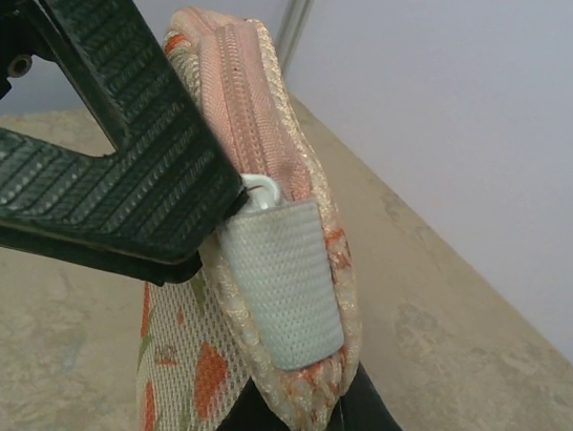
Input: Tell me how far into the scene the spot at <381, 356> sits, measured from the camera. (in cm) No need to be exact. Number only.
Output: 44
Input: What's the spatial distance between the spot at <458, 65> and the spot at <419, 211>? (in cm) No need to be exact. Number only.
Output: 22
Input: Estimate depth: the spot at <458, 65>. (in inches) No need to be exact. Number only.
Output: 22
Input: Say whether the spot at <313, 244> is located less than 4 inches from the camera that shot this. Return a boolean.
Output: true
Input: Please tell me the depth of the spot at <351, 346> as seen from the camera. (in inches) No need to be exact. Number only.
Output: 3
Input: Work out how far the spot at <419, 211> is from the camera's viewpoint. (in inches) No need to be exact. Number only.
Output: 26
